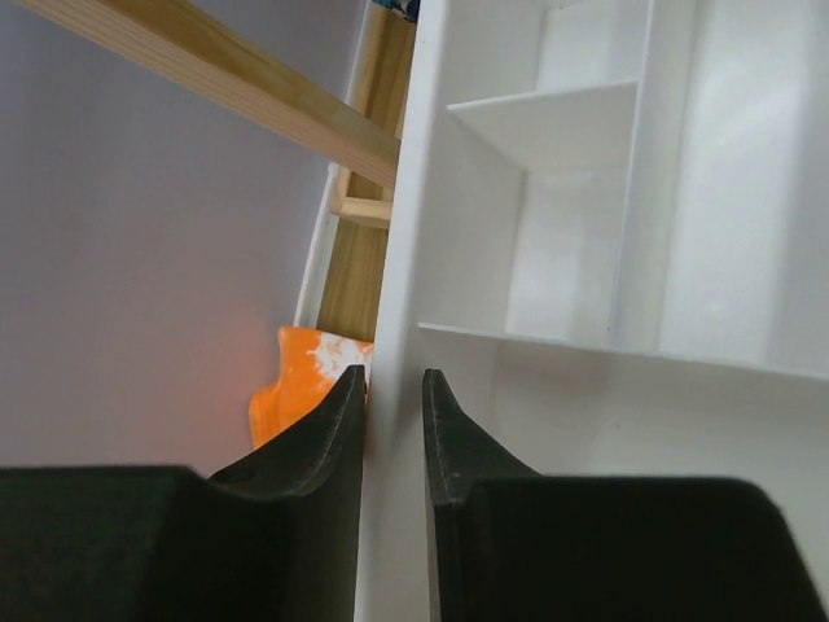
lateral correction for the orange cloth located at (315,357) ... left
the orange cloth located at (315,357) distance along gripper axis (centimeters) ... 19.2
